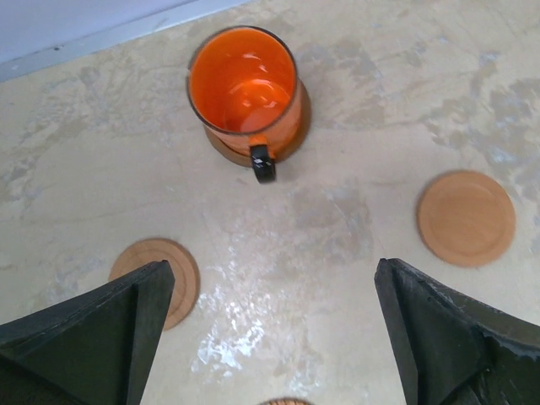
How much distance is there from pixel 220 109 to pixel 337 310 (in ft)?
0.724

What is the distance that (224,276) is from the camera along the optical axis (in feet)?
1.172

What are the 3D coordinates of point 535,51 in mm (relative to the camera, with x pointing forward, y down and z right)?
(341, -151, 265)

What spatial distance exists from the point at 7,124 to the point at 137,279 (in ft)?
1.300

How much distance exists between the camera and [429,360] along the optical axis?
9.5 cm

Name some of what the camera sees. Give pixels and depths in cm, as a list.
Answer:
- orange cup (243,84): 36.0 cm

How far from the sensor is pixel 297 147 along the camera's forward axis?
1.180ft

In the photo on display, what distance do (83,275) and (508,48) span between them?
485 millimetres

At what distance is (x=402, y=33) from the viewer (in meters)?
0.363

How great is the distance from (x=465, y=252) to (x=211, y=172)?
10.12 inches

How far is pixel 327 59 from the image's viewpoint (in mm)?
370

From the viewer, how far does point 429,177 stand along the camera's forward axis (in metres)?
0.341

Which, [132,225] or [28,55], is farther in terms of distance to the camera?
[28,55]

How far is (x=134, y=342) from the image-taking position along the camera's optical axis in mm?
114

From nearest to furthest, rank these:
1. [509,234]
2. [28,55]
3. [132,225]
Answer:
[509,234] < [132,225] < [28,55]

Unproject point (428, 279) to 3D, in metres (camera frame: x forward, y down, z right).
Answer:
(0.109, 0.024, 0.049)

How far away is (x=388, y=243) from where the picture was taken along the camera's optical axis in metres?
0.339

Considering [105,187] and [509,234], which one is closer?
[509,234]
